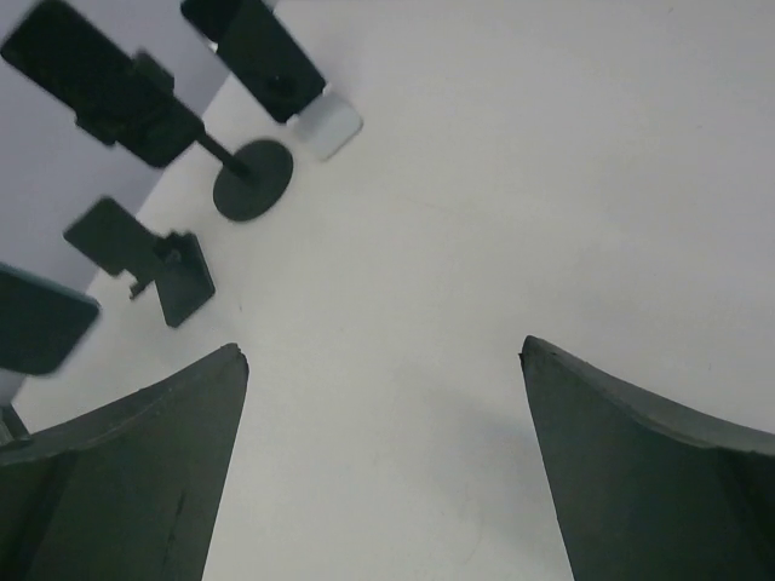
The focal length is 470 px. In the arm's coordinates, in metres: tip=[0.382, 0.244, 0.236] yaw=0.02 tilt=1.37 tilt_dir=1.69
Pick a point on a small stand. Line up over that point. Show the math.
Small stand: at (109, 236)
Spot straight below the gripper: (526, 450)
Error right in the image: about -0.372 m
Error up in the image: about 0.220 m
Image right, in the arm's axes = (cos(yaw), sin(yaw)) = (cos(0.02), sin(0.02)) = (1.000, 0.020)
Image up, in the arm's axes = (-sin(yaw), cos(yaw)) = (-0.020, 1.000)
Move = error right * image right + error up * image up = -0.372 * (1.000, 0.020) + 0.220 * (-0.020, 1.000) = (-0.376, 0.213) m
Goal = tip + move = (0.382, 0.244) + (-0.376, 0.213) = (0.006, 0.457) m
Length of the move = sqrt((-0.376)^2 + 0.213^2) = 0.432 m
Lined up before the move (within 0.02 m)? 0.432 >= 0.02, so no
